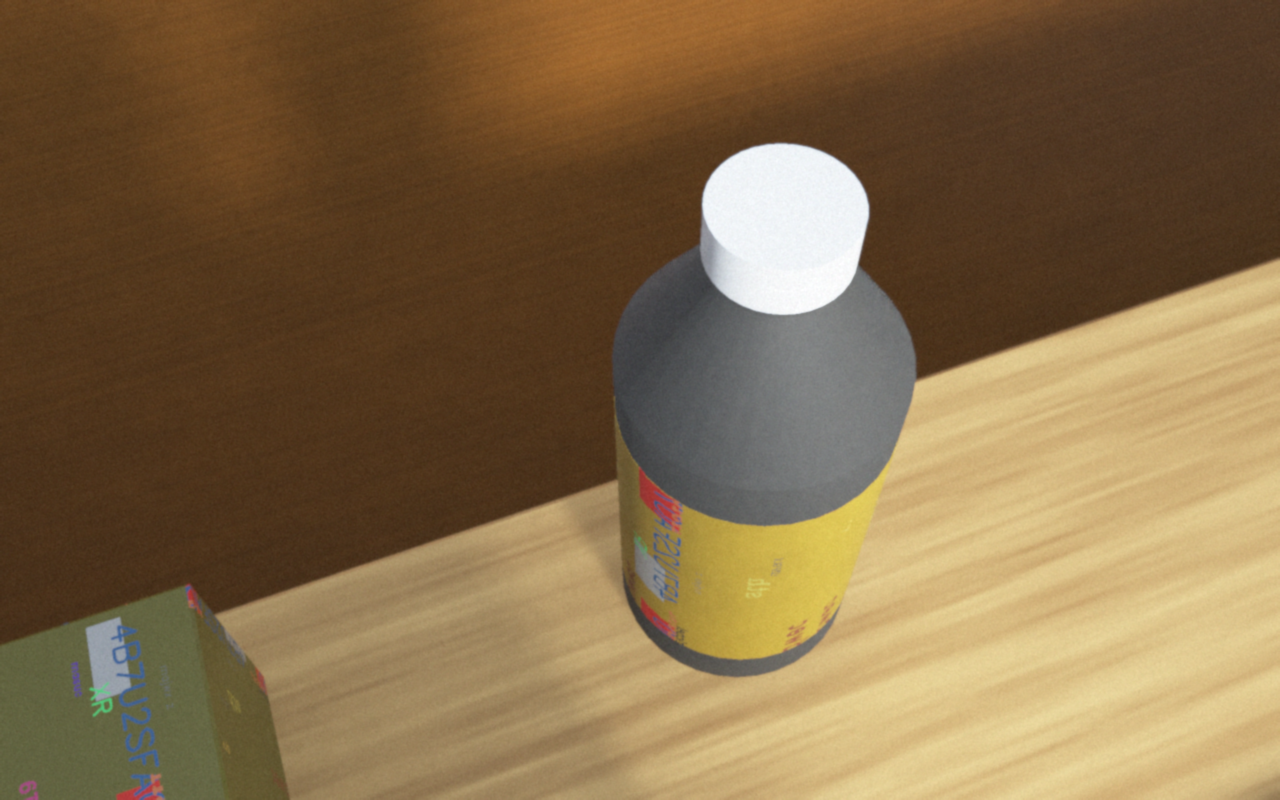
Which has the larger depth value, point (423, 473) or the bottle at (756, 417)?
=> point (423, 473)
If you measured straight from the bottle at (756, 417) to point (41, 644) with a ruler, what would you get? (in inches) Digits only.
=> 6.8
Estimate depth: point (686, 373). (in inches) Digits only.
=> 9.6
